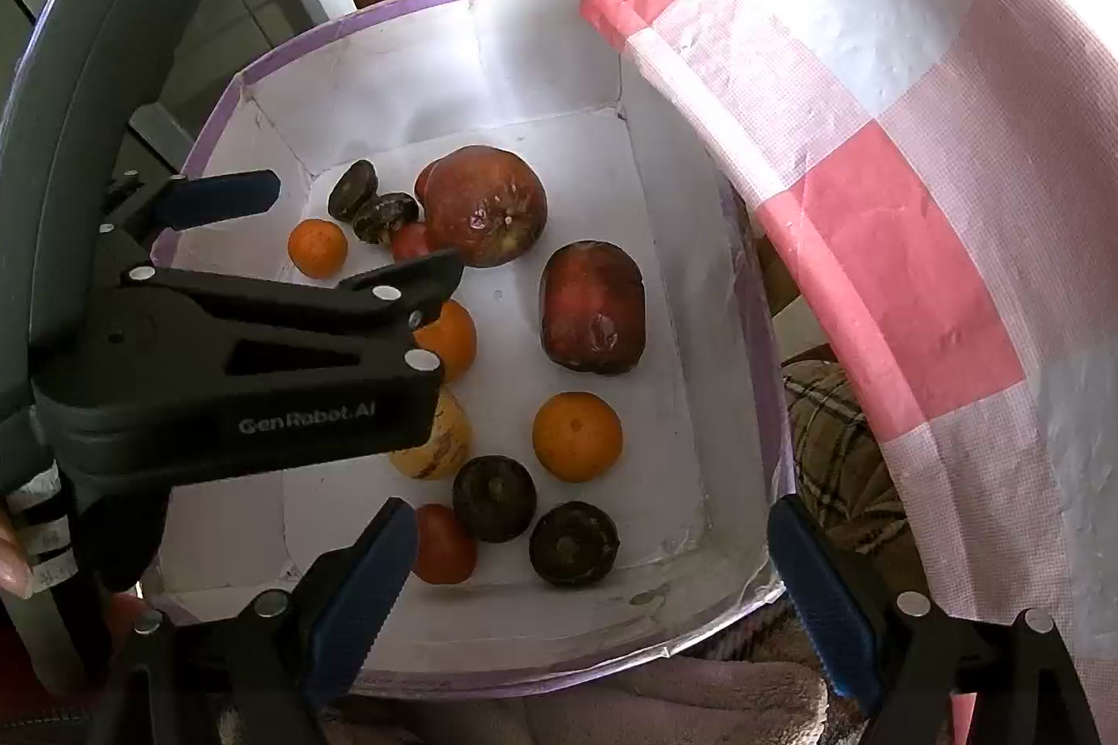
The orange at column 576, row 433 is approximately 43 millimeters in width.
